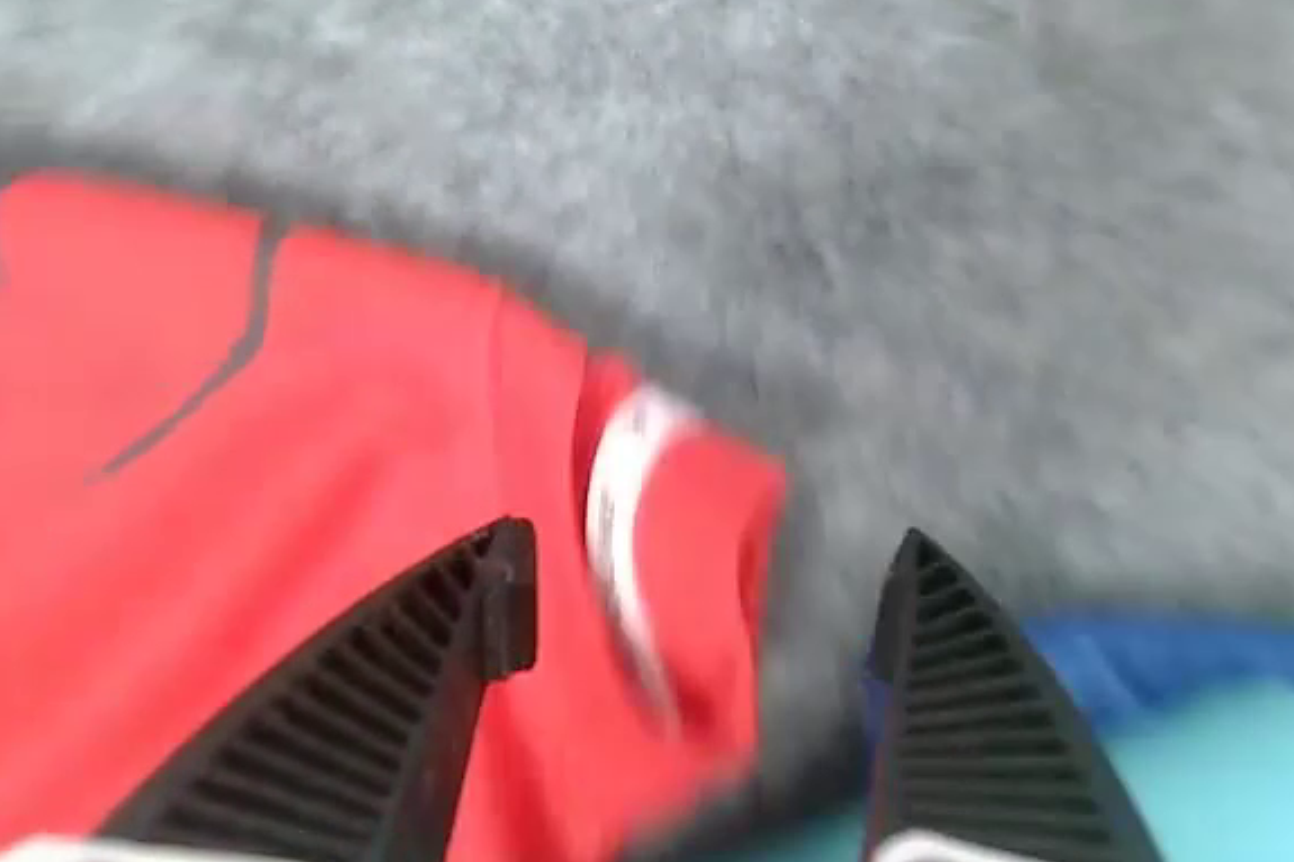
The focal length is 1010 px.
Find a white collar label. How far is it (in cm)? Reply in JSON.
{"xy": [626, 541], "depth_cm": 17.8}
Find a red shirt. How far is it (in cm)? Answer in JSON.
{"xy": [138, 428], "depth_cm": 16.9}
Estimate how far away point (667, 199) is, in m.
0.173
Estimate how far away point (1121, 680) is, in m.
0.180
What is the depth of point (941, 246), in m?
0.179
